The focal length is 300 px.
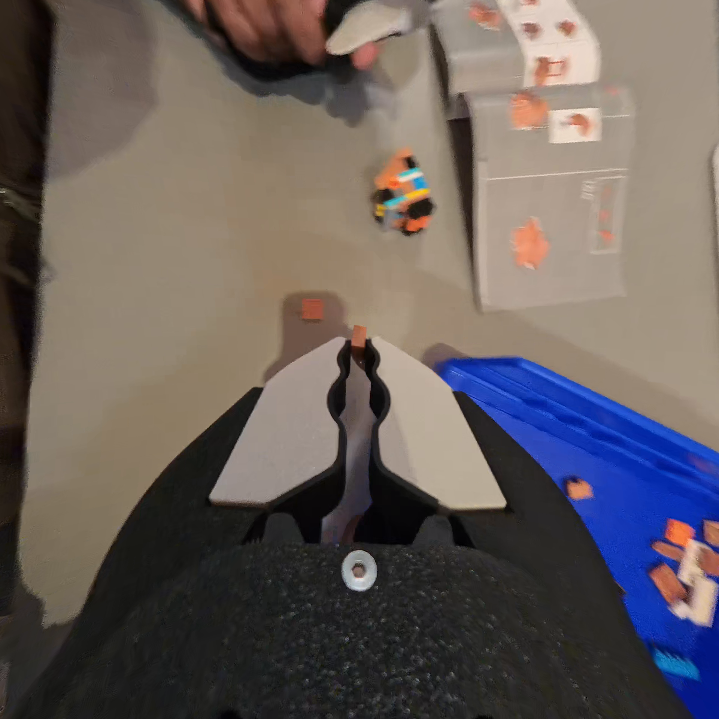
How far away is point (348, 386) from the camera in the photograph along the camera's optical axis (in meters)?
0.235

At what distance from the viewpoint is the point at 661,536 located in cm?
23.8

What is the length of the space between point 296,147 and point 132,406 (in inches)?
9.41

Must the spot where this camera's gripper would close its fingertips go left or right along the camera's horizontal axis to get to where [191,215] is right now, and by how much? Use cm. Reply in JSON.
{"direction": "left", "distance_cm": 13.1}

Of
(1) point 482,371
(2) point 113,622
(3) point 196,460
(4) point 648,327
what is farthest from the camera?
(4) point 648,327

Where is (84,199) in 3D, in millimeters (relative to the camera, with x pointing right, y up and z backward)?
(-211, 123, -231)

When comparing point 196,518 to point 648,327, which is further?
point 648,327

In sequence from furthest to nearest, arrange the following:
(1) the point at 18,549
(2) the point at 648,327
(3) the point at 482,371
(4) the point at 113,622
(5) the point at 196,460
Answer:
(2) the point at 648,327
(1) the point at 18,549
(3) the point at 482,371
(5) the point at 196,460
(4) the point at 113,622

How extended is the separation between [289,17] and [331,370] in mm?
223

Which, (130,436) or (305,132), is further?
(305,132)

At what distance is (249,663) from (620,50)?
45.6 cm

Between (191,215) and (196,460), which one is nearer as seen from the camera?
(196,460)

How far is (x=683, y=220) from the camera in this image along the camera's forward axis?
0.260m

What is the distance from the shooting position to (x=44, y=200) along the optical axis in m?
0.229

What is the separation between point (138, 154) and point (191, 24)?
0.118 metres

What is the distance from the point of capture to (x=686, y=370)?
0.252 metres

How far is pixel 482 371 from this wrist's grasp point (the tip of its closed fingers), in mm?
75

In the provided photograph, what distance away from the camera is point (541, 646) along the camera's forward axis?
0.139ft

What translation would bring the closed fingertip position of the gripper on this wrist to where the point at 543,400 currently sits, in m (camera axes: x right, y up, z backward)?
(0.103, -0.031, -0.024)

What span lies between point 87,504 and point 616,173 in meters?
0.467

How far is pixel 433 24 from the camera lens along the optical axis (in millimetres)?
250

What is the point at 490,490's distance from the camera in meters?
0.067

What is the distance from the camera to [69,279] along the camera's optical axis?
22.7cm

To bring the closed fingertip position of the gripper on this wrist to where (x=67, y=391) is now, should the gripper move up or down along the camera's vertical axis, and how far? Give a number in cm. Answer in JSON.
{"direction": "down", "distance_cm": 3.2}

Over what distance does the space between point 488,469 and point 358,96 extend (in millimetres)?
304

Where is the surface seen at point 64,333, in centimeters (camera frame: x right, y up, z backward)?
(-22.0, 1.9, -22.5)

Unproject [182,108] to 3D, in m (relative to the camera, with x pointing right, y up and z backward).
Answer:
(-0.141, 0.200, -0.240)
